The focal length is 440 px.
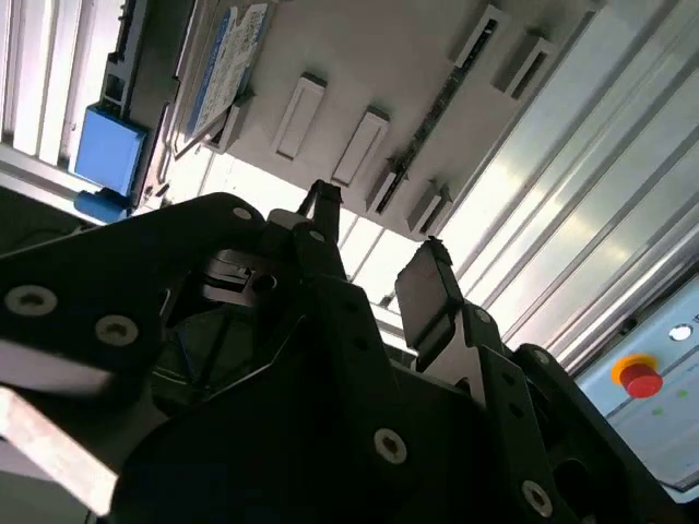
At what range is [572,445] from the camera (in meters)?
0.096

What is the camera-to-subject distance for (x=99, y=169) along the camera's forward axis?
15.7 centimetres

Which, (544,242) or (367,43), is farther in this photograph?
(544,242)

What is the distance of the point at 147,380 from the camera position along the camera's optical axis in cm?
6.4

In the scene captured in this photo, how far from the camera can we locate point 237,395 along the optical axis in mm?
69

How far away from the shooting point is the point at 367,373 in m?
0.073

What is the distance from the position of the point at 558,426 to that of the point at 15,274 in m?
0.112

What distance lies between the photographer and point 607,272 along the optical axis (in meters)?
0.359

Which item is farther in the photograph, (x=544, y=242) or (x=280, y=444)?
(x=544, y=242)

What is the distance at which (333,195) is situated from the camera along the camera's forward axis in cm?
14.1

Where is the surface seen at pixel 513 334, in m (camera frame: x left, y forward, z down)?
(-0.153, 0.397, 0.069)

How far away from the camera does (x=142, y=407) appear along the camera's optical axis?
0.211ft

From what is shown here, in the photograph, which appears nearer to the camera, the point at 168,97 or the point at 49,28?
the point at 168,97

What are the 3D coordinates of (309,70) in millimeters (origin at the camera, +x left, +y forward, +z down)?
(24, 276, -121)

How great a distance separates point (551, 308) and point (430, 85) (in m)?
0.224

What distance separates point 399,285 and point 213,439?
4.09 inches

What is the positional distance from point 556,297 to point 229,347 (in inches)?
46.25

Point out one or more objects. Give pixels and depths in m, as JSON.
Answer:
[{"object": "disk", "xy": [229, 67], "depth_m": 0.209}, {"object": "red button", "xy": [638, 377], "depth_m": 0.353}]
